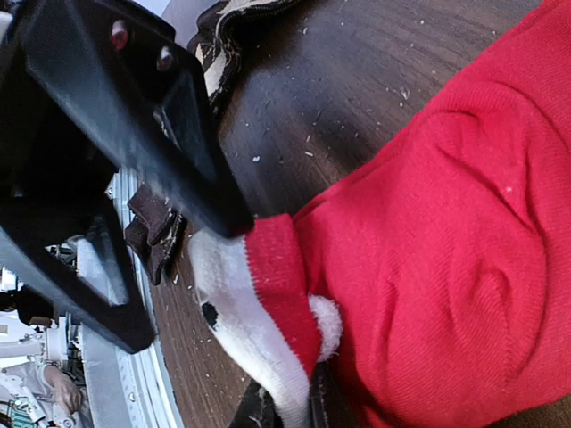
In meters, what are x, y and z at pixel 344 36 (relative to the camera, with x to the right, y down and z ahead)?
(0.023, -0.073, 0.111)

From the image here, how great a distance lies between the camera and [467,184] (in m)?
0.061

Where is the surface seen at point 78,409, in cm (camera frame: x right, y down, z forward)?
(-60.3, 56.7, 59.0)

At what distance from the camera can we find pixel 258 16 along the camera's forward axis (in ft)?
0.473

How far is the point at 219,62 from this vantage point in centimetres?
17.4

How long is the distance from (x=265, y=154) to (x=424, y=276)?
0.092 m

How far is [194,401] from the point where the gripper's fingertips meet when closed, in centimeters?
10.5

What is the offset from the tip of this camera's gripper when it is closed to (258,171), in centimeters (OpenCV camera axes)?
(-1.6, -7.3, 4.6)

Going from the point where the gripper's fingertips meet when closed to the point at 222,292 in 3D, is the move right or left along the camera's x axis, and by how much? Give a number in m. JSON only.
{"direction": "left", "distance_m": 0.021}

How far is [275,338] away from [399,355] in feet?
0.108

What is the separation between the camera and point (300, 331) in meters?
0.081

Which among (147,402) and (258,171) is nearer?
(258,171)

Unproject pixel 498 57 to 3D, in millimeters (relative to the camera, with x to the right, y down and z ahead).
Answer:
(55, -41, 60)

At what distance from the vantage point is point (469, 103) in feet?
0.209

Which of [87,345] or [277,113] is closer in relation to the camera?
[277,113]

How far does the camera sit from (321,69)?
4.63 inches

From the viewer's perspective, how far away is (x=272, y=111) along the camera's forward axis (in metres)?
0.137

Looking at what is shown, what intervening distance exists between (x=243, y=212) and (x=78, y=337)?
2.601 ft

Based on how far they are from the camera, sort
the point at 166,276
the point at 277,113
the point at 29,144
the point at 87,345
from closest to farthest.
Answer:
the point at 29,144 < the point at 277,113 < the point at 166,276 < the point at 87,345

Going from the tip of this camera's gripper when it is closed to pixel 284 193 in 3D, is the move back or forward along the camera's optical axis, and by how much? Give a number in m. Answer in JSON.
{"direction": "forward", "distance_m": 0.031}

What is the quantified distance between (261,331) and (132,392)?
248 mm

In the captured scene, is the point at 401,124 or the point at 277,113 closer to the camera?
the point at 401,124

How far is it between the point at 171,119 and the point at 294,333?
0.078m

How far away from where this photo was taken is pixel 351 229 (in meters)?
0.087

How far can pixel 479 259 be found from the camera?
57mm

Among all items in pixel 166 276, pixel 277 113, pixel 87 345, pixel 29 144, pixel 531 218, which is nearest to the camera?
pixel 531 218
